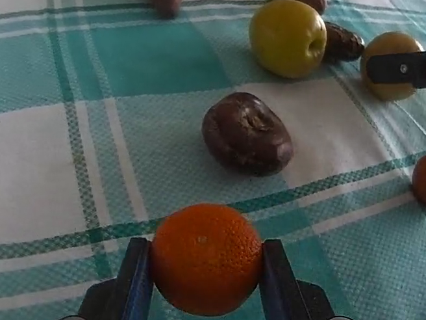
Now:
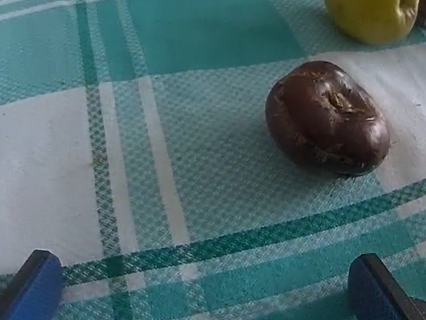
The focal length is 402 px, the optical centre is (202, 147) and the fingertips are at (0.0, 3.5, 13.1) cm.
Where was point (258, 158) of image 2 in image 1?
[195, 161]
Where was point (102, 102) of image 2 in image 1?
[78, 116]
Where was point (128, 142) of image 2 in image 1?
[100, 147]
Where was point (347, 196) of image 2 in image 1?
[260, 190]
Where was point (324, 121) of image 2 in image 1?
[244, 136]
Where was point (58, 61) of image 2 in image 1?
[39, 80]
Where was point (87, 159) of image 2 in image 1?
[69, 159]
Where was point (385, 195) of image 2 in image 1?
[289, 190]
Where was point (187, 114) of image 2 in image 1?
[142, 127]
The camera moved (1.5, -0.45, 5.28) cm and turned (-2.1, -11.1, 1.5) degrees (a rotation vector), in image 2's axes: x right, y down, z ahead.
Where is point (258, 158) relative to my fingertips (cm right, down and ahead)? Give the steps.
In image 1: (195, 161)
Lens distortion: small
Without the rotation = (195, 161) rotated by (2.1, 11.1, -1.5) degrees = (274, 145)
Disparity in x = 274 - 258 = 16 px
Pixels from centre = 274 - 202 = 72 px
Depth = (focal length * move right - pixels from centre * move ahead) / disparity = (402 * 1.5 - 72 * 5.28) / 16 = (603 - 380.16) / 16 = 222.84 / 16 = 13.9 cm
Right of the camera = (x - centre x) * depth / focal length = (258 - 202) * 13.9 / 402 = 1.9 cm
Down from the camera = (y - centre y) * depth / focal length = (158 - 147) * 13.9 / 402 = 0.4 cm
From the fingertips = (right, down, depth) - fingertips = (1.9, 0.4, 13.9) - (0.0, 3.5, 13.1) = (1.9, -3.1, 0.8) cm
Between the fingers? no
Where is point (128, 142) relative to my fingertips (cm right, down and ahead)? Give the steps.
In image 1: (100, 147)
Lens distortion: small
Without the rotation = (100, 147) rotated by (2.1, 11.1, -1.5) degrees = (180, 134)
Disparity in x = 180 - 128 = 52 px
Pixels from centre = 180 - 202 = -22 px
Depth = (focal length * move right - pixels from centre * move ahead) / disparity = (402 * 1.5 - (-22) * 5.28) / 52 = (603 - (-116.16)) / 52 = 719.16 / 52 = 13.8 cm
Right of the camera = (x - centre x) * depth / focal length = (128 - 202) * 13.8 / 402 = -2.5 cm
Down from the camera = (y - centre y) * depth / focal length = (142 - 147) * 13.8 / 402 = -0.2 cm
From the fingertips = (right, down, depth) - fingertips = (-2.5, -0.2, 13.8) - (0.0, 3.5, 13.1) = (-2.5, -3.7, 0.7) cm
Between the fingers? no
